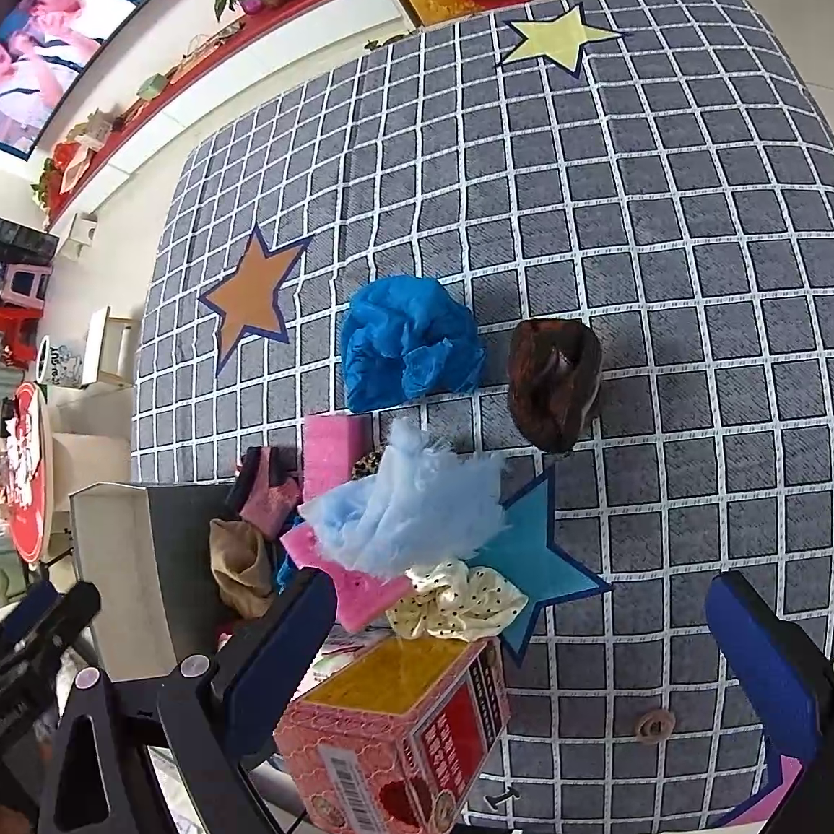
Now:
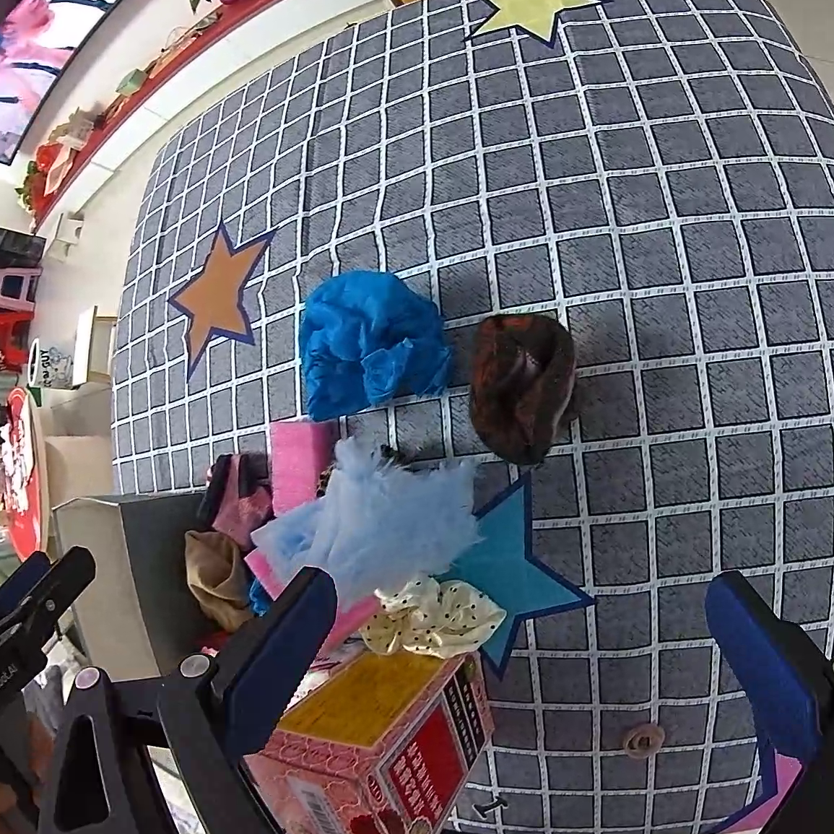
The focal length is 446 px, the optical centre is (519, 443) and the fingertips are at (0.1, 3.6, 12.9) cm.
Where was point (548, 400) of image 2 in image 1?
[578, 396]
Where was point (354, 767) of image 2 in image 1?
[389, 732]
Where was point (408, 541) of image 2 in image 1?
[446, 521]
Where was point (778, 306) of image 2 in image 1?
[779, 319]
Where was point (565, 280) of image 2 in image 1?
[589, 292]
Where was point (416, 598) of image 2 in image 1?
[447, 577]
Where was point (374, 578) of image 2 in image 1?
[413, 554]
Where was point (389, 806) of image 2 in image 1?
[420, 774]
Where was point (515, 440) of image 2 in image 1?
[548, 429]
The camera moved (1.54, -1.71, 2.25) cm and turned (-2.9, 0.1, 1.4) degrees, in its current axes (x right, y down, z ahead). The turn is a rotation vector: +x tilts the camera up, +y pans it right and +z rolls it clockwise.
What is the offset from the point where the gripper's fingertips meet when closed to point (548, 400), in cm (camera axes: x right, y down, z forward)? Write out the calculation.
Same point in image 1: (578, 396)
Lens distortion: small
Without the rotation = (578, 396) rotated by (2.9, -0.1, -1.4) degrees = (576, 372)
Parallax in x = 576 − 548 = 28 px
Pixels from centre = 576 − 519 = 57 px
Depth = (focal length × move right − pixels from centre × move ahead) / parallax = (446 × 1.54 − 57 × 2.25) / 28 = (686.84 − 128.25) / 28 = 558.59 / 28 = 19.9 cm
Right of the camera = (x − centre x) × depth / focal length = (548 − 519) × 19.9 / 446 = 1.3 cm
Down from the camera = (y − centre y) × depth / focal length = (400 − 443) × 19.9 / 446 = -1.9 cm
From the fingertips = (right, down, depth) − fingertips = (1.3, -1.9, 19.9) − (0.1, 3.6, 12.9) = (1.2, -5.5, 7.0) cm
Is that point where the fingertips would close? no
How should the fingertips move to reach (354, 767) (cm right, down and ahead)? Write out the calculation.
Same point in image 1: (389, 732)
Lens distortion: too large to triangulate
Depth by eye ≈ 13.7 cm
Right of the camera ≈ -6.7 cm
Down from the camera ≈ 13.2 cm
From the fingertips = (right, down, depth) − fingertips = (-6.7, 13.2, 13.7) − (0.1, 3.6, 12.9) = (-6.8, 9.6, 0.8) cm
Is that point where the fingertips would close? no
